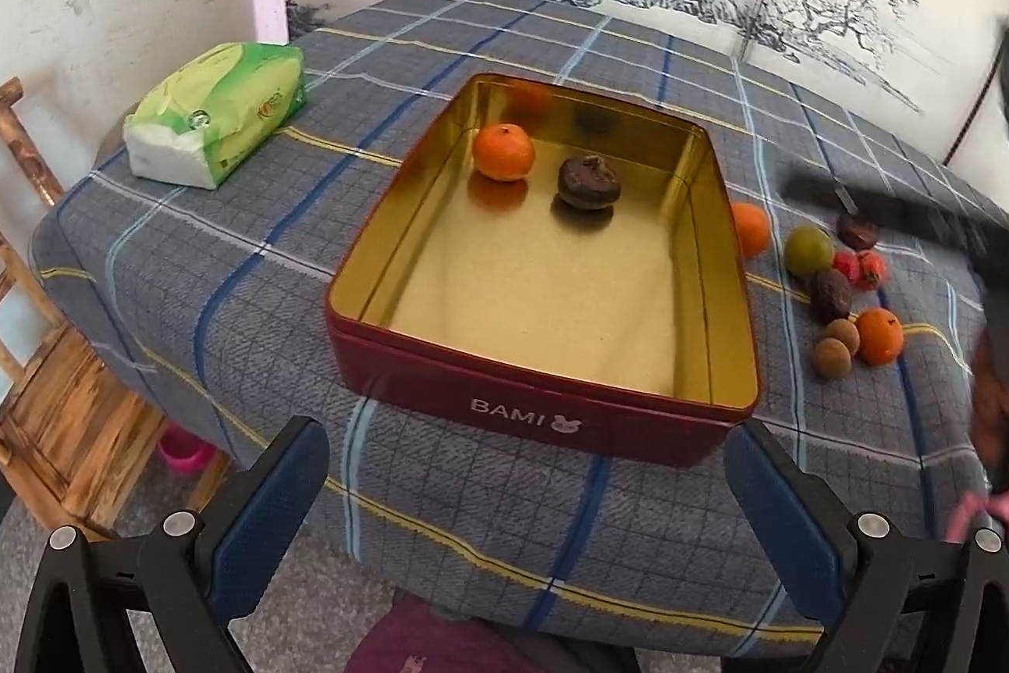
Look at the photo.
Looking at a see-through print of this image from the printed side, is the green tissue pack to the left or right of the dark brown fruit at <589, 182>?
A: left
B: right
A: left
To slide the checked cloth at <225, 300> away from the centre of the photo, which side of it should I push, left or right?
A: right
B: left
A: right
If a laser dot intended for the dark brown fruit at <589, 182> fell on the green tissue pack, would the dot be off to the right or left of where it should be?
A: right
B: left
B: left
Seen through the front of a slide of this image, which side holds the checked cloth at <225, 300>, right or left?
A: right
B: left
B: left
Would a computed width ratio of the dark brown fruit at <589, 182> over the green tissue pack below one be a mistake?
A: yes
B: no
B: no
